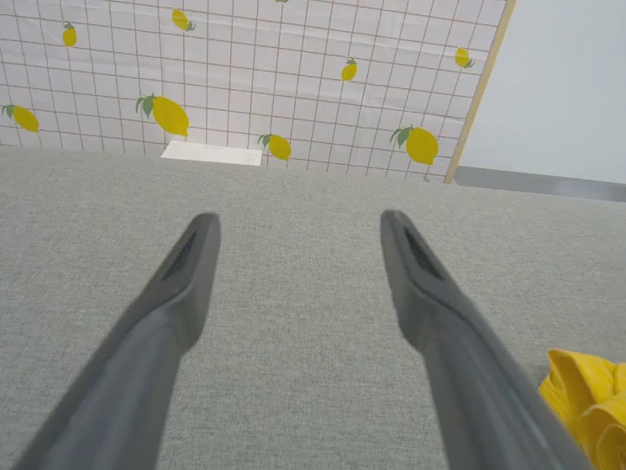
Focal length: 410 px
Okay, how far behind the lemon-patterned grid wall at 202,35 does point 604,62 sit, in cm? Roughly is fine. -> ~24 cm.
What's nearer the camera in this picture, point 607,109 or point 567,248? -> Point 567,248.
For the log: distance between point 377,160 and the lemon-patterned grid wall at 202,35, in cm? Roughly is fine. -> ~49 cm.
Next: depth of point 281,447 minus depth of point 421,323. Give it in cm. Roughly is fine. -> ~13 cm.
